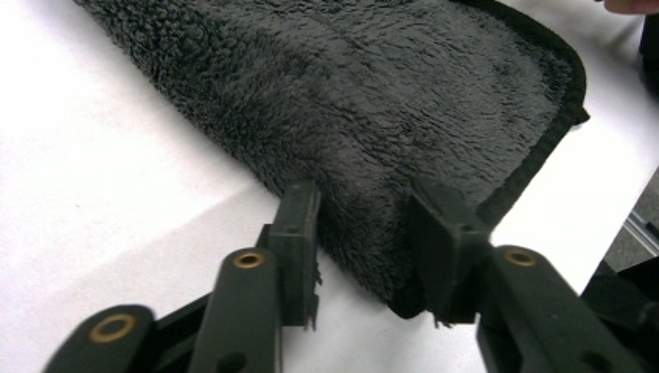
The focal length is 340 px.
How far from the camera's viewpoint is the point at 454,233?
0.07m

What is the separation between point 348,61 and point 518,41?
0.13 m

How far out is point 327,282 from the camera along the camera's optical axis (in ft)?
0.31

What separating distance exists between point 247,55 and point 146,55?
30 mm

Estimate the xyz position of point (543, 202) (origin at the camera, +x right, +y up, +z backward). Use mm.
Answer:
(100, -8, -155)

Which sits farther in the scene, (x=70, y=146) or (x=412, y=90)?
(x=412, y=90)

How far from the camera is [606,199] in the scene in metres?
0.17

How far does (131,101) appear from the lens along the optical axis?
0.393 feet

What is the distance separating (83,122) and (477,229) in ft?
0.41

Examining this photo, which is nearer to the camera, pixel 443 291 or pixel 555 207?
pixel 443 291

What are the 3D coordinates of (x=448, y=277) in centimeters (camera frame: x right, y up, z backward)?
(2.5, -1.9, -7.0)

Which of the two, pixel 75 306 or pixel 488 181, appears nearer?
pixel 75 306

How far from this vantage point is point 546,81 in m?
0.18

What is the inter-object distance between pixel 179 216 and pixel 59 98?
0.195 feet

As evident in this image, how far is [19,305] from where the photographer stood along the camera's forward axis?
88 millimetres

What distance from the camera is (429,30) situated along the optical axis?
0.17 meters

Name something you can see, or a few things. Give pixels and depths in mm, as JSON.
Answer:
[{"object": "towel", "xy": [373, 100], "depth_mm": 116}]

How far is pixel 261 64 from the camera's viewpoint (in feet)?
0.37
